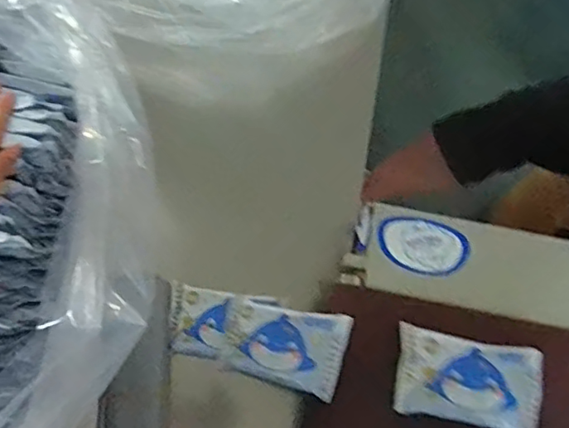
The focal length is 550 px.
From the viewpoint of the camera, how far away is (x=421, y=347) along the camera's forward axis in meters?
0.585

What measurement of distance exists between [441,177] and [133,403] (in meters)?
0.744

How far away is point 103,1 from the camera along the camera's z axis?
2.350 feet

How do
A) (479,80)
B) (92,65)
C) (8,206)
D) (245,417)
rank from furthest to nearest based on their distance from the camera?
(479,80) > (245,417) > (8,206) > (92,65)

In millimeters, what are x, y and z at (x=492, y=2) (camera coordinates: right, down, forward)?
(747, -769, 2075)

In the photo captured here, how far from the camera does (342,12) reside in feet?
2.573

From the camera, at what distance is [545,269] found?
2.245 feet

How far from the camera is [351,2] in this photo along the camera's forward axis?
77.8cm

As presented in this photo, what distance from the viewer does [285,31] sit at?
770 millimetres

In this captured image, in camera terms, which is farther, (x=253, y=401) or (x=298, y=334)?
(x=253, y=401)

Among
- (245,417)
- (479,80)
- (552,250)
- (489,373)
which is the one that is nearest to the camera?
(489,373)

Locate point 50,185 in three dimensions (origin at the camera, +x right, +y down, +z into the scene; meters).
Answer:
(-0.265, -0.032, 0.602)

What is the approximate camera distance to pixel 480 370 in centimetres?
58.8

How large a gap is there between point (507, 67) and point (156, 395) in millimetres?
1983

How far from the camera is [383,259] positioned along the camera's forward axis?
24.95 inches

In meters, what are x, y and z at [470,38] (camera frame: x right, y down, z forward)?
(0.688, -0.657, 2.137)

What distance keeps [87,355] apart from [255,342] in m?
0.199

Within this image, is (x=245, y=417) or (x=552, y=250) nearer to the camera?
(x=552, y=250)

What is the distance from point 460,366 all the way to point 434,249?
12.7cm

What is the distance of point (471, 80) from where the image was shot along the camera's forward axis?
2.173m

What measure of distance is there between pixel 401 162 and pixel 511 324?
0.564 meters

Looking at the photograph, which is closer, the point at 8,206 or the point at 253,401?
the point at 8,206

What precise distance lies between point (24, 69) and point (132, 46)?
167 millimetres
